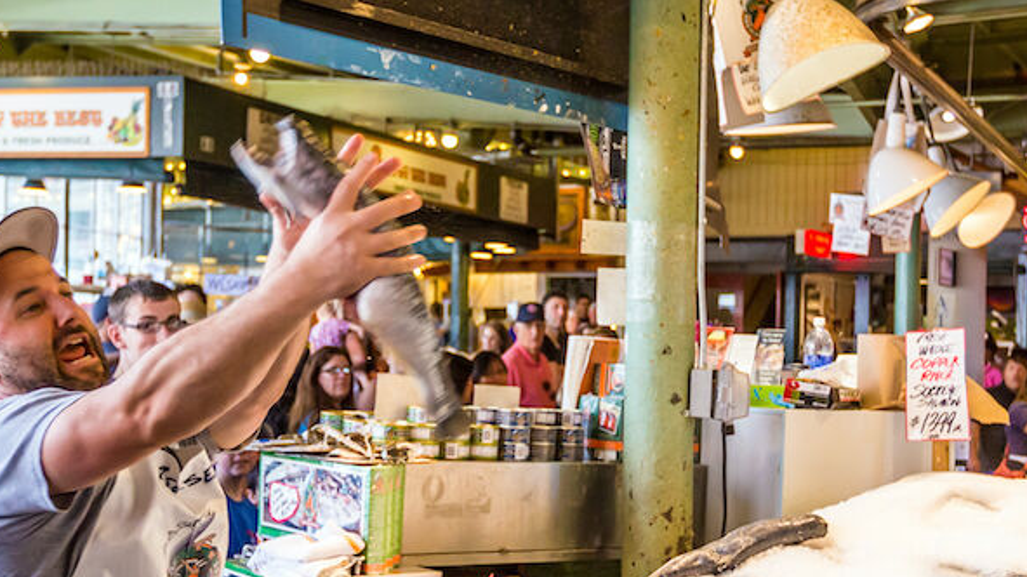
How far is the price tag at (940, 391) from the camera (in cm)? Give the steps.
Endpoints: (933, 328), (939, 440)
Real span: about 34.4 cm
Span in pixels = sqrt((939 - 933)^2 + (440 - 328)^2) = 112 px
Focal length: about 1280 px
Distance from the camera = focal length * real span / span in pixels = 1280 * 34.4 / 112 = 393.1 cm
